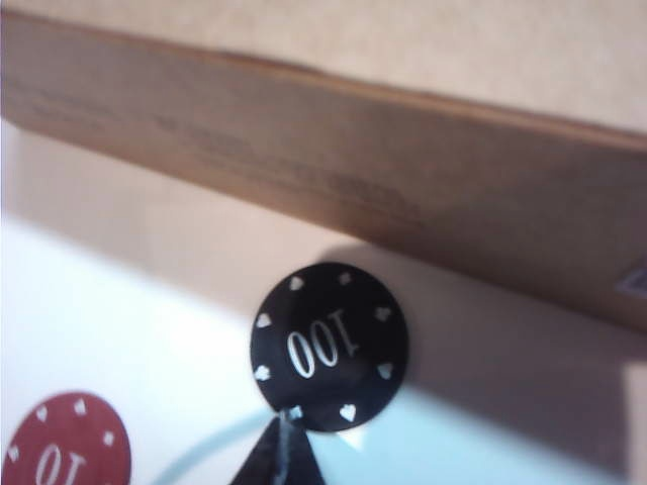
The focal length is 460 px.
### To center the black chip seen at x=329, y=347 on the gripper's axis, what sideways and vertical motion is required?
Adjust 0.009 m right and 0.005 m up.

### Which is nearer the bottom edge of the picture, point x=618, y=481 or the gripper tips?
Point x=618, y=481 is nearer the bottom of the picture than the gripper tips.

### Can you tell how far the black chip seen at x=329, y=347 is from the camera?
0.107 m, roughly.

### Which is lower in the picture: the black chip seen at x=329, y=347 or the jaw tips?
The jaw tips are lower in the picture.

